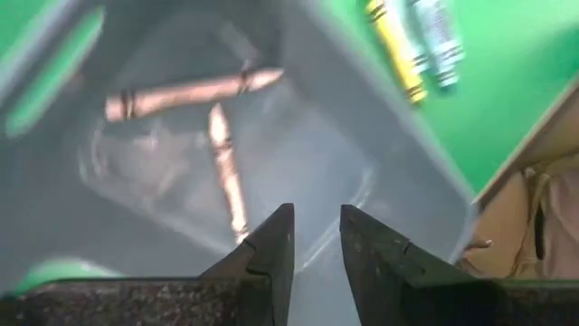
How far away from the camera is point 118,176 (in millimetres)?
170

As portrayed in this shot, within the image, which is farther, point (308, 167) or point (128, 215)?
point (308, 167)

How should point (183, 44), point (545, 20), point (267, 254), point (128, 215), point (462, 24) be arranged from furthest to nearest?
point (545, 20), point (462, 24), point (128, 215), point (183, 44), point (267, 254)

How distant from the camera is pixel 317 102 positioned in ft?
0.641

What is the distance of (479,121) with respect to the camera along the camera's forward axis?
254mm

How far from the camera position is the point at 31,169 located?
0.154 meters

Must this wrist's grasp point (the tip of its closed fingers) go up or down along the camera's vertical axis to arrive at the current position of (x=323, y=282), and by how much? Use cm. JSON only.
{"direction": "down", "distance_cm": 6.7}

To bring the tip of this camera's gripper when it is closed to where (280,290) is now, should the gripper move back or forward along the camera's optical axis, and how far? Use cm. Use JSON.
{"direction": "back", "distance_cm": 4.2}

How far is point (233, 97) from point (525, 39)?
24.2 cm

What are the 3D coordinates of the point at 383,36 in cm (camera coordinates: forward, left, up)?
(18.9, -5.9, 8.4)

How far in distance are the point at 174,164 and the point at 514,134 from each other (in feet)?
0.986

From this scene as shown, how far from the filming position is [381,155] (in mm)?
232

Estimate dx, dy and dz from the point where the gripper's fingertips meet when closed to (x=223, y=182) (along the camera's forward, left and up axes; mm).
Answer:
(84, 55, 8)

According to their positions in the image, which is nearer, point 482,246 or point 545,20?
point 545,20

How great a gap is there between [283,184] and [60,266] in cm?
14.8

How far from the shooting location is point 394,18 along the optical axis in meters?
0.186

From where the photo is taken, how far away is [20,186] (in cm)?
15.5

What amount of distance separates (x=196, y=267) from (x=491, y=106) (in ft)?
0.905

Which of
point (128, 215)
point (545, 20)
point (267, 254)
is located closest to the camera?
point (267, 254)

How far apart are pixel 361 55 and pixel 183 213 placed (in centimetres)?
15.7

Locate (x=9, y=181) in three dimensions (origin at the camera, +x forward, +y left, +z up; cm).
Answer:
(15.3, 14.9, -0.8)

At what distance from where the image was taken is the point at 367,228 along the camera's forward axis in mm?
83

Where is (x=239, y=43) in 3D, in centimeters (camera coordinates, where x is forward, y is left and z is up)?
(16.6, 3.0, 7.0)

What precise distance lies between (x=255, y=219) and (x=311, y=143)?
68mm

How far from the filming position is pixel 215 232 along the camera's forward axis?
0.206m

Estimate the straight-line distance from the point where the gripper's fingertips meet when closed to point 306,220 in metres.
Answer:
0.121

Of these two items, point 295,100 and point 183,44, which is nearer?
point 183,44
